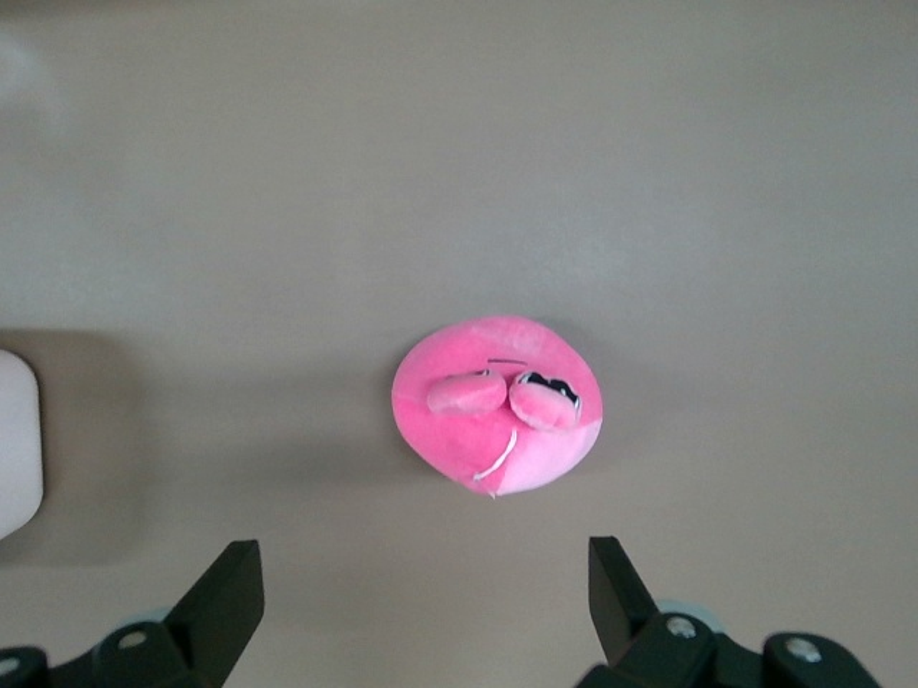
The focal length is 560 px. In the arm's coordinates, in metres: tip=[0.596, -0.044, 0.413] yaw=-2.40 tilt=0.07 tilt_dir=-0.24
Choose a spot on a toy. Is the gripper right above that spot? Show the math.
Toy: at (495, 400)
Going straight down, the gripper lands at: (458, 409)
Offset right in the image ≈ 0.027 m
Offset up in the image ≈ 0.006 m
Image right, in the arm's axes = (cos(yaw), sin(yaw)) = (cos(-2.40), sin(-2.40)) = (-0.737, -0.675)
Image up, in the arm's axes = (-sin(yaw), cos(yaw)) = (0.675, -0.737)
Move = offset right × image right + offset up × image up = 0.027 × (-0.737, -0.675) + 0.006 × (0.675, -0.737) = (-0.016, -0.023) m
New position = tip + move = (0.596, -0.044) + (-0.016, -0.023) = (0.580, -0.067) m
Length of the move = √((-0.016)² + (-0.023)²) = 0.028 m
Lined up (within 0.02 m)? 0.028 ≥ 0.02, so no
